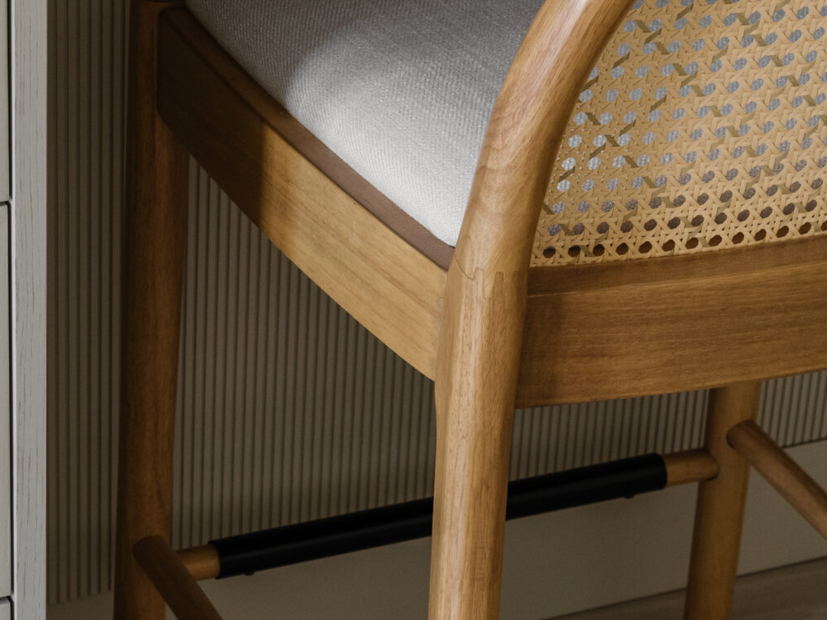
How far off is the upholstered seat cushion from whoever took this picture, in cm? No need to be exact. About 210 centimeters from the camera.
What gripper opening do I need for the black footrest bar, in cm? No need to be exact. About 2 centimeters across.
what depth is the black footrest bar at
(in cm) No need to be exact. Roughly 258 centimeters from the viewpoint.
